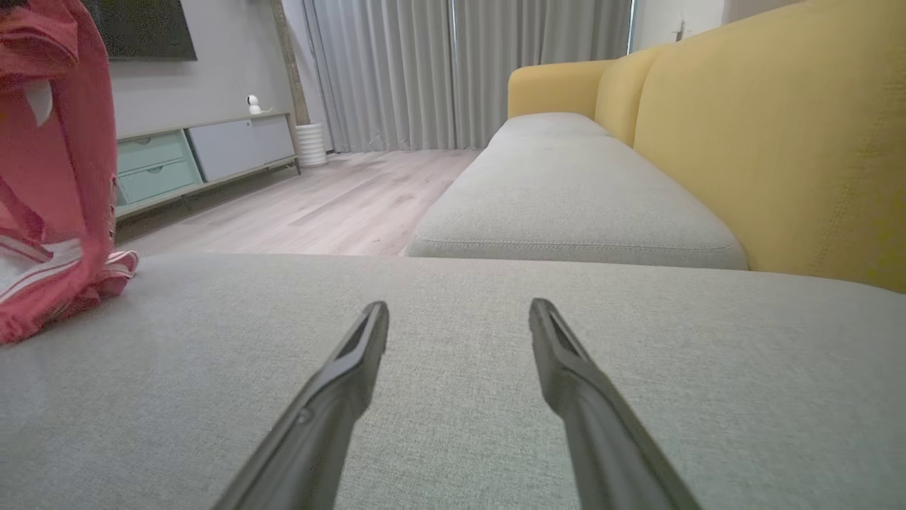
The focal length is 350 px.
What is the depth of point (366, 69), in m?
3.477
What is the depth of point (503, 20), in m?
3.026
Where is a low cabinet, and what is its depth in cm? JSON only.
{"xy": [185, 156], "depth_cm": 195.4}
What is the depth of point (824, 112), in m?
0.407
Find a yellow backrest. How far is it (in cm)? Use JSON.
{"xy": [778, 134], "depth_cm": 48.7}
